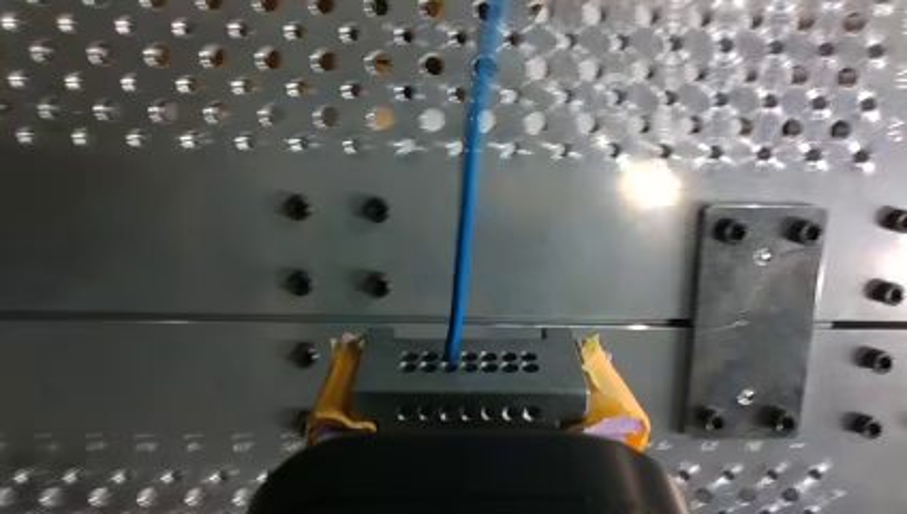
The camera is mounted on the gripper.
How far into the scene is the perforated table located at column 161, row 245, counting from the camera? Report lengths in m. 0.251 m
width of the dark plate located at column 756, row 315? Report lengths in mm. 50 mm
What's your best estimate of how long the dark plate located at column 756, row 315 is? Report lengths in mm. 98 mm
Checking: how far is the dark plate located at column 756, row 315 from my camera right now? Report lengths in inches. 10.4 in
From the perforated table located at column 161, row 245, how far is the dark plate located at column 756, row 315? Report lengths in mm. 239 mm
